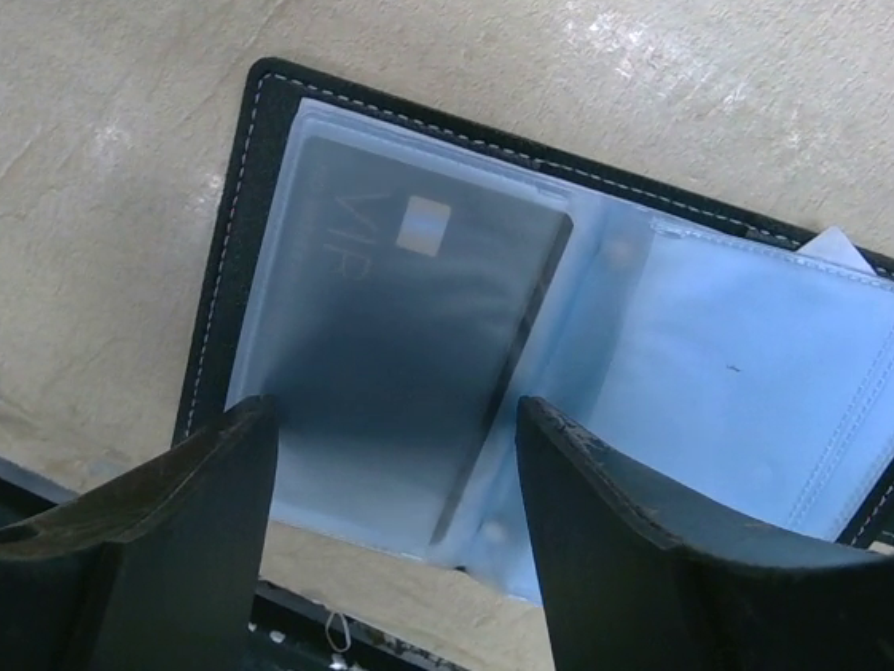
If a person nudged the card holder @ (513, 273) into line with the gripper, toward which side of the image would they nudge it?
left
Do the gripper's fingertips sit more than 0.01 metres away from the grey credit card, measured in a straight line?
Yes
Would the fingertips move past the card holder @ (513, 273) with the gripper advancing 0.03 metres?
Yes
